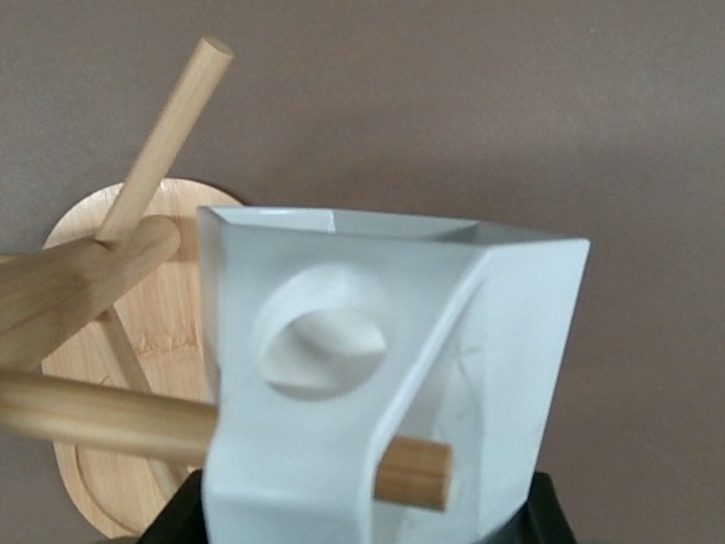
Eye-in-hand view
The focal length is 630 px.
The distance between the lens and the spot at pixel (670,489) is 423 millimetres.
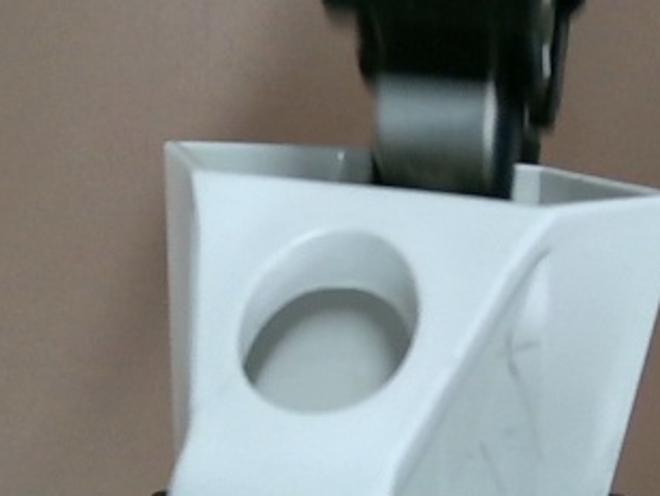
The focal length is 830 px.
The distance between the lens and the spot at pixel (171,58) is 504 millimetres.
